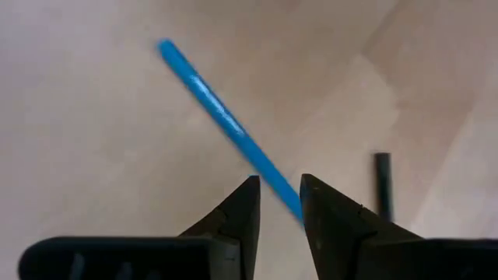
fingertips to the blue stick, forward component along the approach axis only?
0.024 m
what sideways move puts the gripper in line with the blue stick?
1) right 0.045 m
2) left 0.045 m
2)
